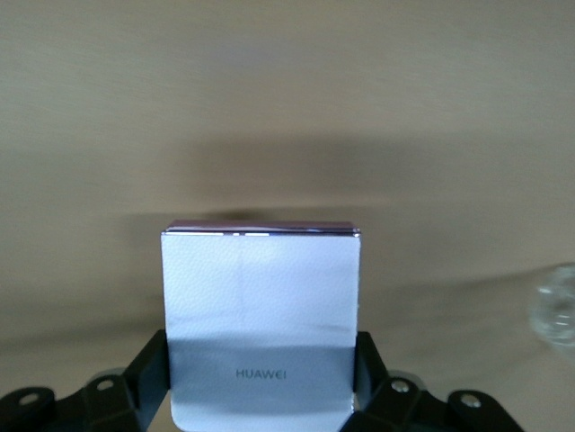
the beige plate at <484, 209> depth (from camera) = Can't see any beige plate
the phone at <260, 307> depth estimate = 13.4 centimeters
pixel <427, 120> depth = 19.1 centimeters
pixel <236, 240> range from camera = 13.0 centimeters
